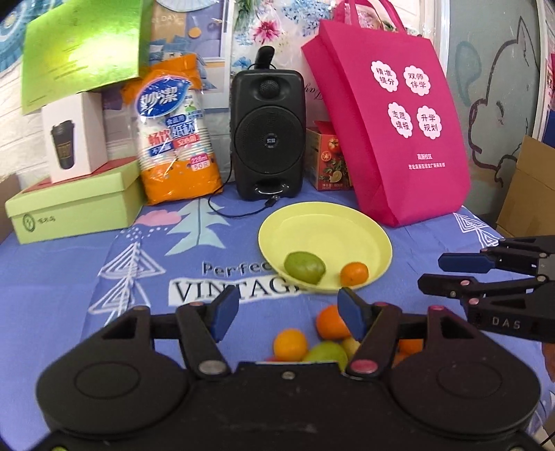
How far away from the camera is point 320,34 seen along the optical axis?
1.273 feet

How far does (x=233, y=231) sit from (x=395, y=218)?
25.3 cm

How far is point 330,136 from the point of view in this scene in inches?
17.66

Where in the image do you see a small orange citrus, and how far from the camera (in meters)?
[353, 273], 0.287 meters

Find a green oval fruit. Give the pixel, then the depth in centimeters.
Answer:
(304,267), 28.7 centimeters

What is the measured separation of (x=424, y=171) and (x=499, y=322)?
38.5 cm

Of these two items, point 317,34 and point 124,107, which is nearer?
point 124,107

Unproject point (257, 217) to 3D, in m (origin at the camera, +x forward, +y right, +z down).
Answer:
(0.415, -0.048, -0.018)

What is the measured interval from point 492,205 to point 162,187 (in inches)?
51.39

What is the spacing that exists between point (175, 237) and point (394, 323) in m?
0.34

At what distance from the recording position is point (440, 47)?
473mm

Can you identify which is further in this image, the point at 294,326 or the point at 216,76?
the point at 216,76

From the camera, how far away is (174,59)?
0.38m

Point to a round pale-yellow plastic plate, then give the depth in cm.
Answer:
[347, 222], 40.8 cm

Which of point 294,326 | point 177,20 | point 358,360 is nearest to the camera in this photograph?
point 358,360

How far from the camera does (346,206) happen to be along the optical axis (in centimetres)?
41.4

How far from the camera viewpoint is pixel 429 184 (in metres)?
0.43

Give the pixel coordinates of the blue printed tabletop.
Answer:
(69, 263)

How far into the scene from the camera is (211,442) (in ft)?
0.12

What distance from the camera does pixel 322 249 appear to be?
0.35 meters

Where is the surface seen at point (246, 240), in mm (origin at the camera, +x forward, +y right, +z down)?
(365, -57, 16)
